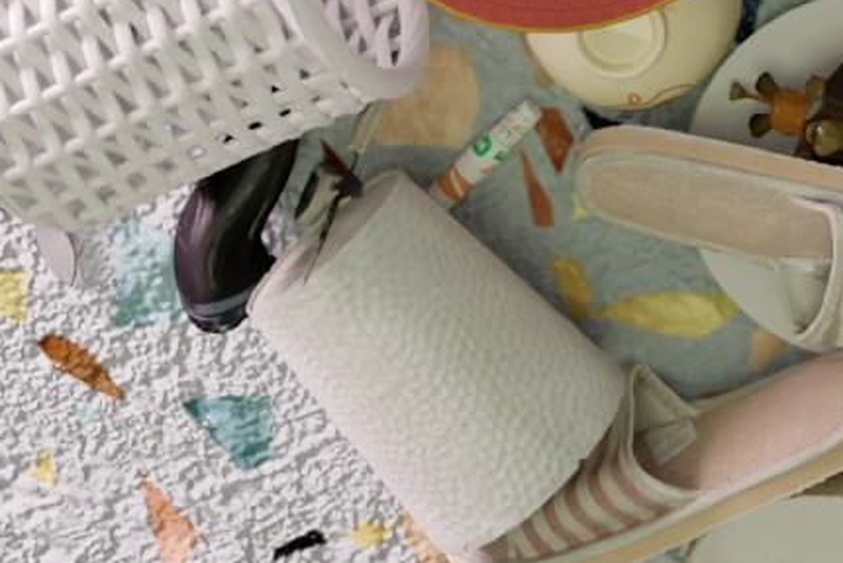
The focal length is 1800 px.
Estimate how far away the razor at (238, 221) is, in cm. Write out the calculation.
Edge pixels: (254, 155), (214, 333)
True span across the view: about 9.8 cm
Span in pixels = sqrt((254 - 214)^2 + (333 - 155)^2) = 182 px
Depth = focal length * true span / span in pixels = 1800 * 9.8 / 182 = 96.9 cm
